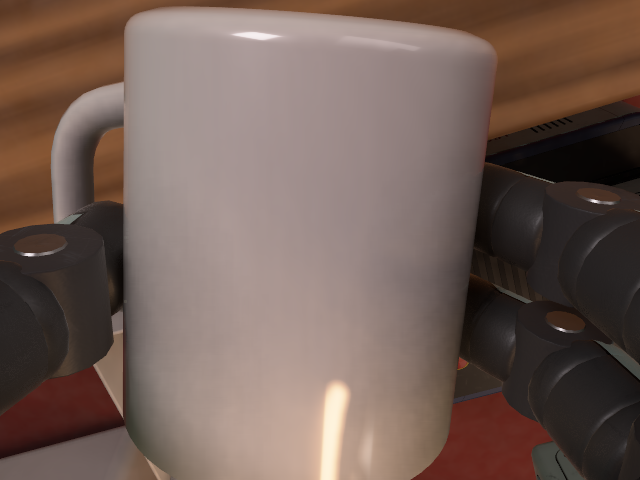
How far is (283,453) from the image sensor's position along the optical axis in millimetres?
110

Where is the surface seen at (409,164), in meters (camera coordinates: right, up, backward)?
(0.015, 0.013, -0.100)

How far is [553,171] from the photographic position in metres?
1.010

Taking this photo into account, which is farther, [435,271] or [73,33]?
[73,33]

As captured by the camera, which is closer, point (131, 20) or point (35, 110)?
point (131, 20)

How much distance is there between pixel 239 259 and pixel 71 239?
44 mm

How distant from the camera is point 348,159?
9.7 cm

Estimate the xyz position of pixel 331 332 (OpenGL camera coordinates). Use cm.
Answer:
(0.2, -1.6, -10.5)

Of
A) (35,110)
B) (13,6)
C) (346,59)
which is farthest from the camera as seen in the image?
(35,110)

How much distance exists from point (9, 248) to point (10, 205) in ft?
1.276

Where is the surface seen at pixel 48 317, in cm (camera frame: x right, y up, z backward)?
(-4.9, -1.4, -11.0)

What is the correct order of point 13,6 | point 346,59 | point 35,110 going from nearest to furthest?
1. point 346,59
2. point 13,6
3. point 35,110

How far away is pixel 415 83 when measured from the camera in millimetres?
97

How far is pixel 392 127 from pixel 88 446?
1.577 m

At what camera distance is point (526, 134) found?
41.45 inches

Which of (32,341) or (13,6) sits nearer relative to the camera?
(32,341)

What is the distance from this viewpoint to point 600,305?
10.8 centimetres

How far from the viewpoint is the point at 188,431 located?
114 mm

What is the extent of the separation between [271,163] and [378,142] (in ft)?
0.058

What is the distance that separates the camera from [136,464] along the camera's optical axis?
142.5cm

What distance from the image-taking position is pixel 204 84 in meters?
0.096

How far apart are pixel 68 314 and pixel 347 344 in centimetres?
5.5

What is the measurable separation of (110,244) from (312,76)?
0.065m
